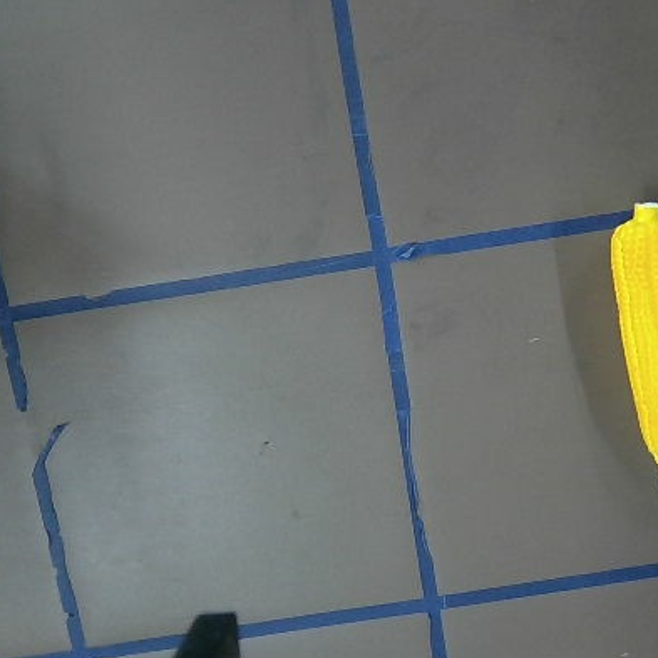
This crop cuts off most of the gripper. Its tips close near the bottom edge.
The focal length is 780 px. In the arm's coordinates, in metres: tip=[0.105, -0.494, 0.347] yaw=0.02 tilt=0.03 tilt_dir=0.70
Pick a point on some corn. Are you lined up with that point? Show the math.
Corn: at (653, 245)
Spot straight below the gripper: (426, 389)
Offset right in the picture ≈ 0.133 m
Offset up in the picture ≈ 0.088 m
Picture right, in the arm's axes = (cos(yaw), sin(yaw)) = (cos(0.02), sin(0.02)) = (1.000, 0.020)
Picture up, in the arm's axes = (-sin(yaw), cos(yaw)) = (-0.020, 1.000)
Move = offset right × picture right + offset up × picture up = 0.133 × (1.000, 0.020) + 0.088 × (-0.020, 1.000) = (0.131, 0.091) m
New position = tip + move = (0.105, -0.494) + (0.131, 0.091) = (0.236, -0.403) m
Length of the move = √(0.131² + 0.091²) = 0.160 m
Lined up (within 0.02 m)? 0.160 ≥ 0.02, so no
